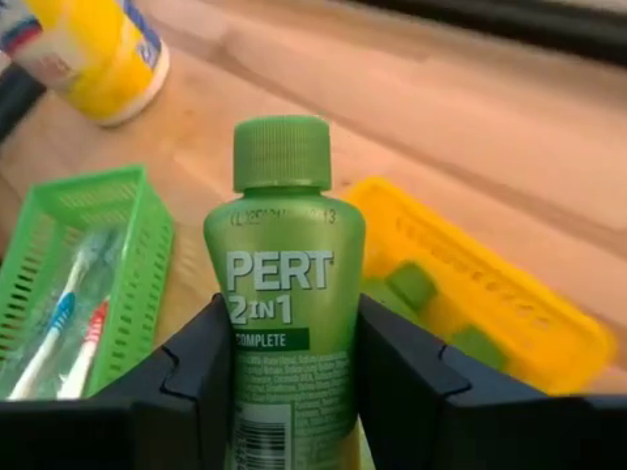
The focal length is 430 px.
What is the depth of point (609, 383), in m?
0.176
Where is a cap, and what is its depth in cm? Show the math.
Location: (281, 142)
Endpoints: (234, 154), (329, 154)
Apparent size = 329 − 234 = 95 px
Real size ≈ 2.1 cm
Distance from the camera = focal length × real size ÷ apparent size = 430 × 2.1 ÷ 95 = 9.5 cm
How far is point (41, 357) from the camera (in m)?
0.239
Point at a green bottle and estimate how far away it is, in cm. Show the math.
Location: (285, 235)
Endpoints: (224, 293), (358, 293)
Apparent size = 358 − 224 = 134 px
Real size ≈ 2.8 cm
Distance from the camera = focal length × real size ÷ apparent size = 430 × 2.8 ÷ 134 = 9.0 cm
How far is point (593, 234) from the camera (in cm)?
19.8
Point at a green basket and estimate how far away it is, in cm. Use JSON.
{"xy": [72, 204], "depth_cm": 31.9}
